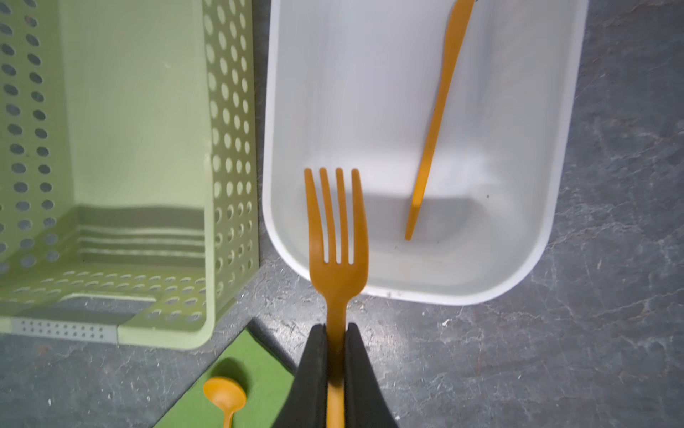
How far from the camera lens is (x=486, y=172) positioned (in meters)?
0.182

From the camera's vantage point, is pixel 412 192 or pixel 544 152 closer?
pixel 544 152

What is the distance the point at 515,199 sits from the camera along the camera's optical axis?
151 millimetres

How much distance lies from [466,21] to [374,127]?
0.319 ft

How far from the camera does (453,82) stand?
18.7 cm

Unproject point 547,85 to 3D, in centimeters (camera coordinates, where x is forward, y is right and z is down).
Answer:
(13.3, 11.8, -6.2)

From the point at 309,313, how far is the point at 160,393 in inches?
7.19

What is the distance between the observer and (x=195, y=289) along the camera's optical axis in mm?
190

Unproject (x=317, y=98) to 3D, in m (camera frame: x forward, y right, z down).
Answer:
(0.197, -0.015, -0.081)

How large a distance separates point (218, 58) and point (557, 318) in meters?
0.308

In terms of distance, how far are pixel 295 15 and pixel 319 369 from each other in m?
0.182

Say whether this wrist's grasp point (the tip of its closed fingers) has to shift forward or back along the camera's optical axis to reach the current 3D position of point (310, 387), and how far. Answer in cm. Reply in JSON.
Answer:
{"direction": "back", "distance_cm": 3.0}

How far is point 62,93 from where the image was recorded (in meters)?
0.225

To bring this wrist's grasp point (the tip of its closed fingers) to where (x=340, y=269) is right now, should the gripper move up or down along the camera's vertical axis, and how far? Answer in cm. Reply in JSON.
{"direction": "up", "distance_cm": 2.8}

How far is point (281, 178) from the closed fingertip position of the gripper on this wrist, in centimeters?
9.7

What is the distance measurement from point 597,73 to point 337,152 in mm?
200

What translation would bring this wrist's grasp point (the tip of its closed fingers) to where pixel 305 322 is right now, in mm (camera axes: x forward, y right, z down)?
(127, -27, 51)

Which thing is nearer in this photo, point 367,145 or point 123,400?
point 367,145

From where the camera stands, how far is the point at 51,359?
10.35 inches

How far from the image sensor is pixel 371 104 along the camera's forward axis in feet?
0.639

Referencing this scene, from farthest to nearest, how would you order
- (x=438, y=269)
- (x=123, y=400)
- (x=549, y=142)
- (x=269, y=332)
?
(x=123, y=400) > (x=269, y=332) > (x=438, y=269) > (x=549, y=142)

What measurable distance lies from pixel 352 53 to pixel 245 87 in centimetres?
8.9

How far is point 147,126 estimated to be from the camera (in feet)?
0.723

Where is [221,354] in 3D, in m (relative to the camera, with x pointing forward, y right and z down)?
(0.228, -0.109, 0.133)

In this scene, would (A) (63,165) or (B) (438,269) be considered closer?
(B) (438,269)

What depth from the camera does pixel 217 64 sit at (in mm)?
146

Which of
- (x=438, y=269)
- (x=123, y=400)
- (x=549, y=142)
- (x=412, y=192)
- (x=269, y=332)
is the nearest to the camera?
(x=549, y=142)
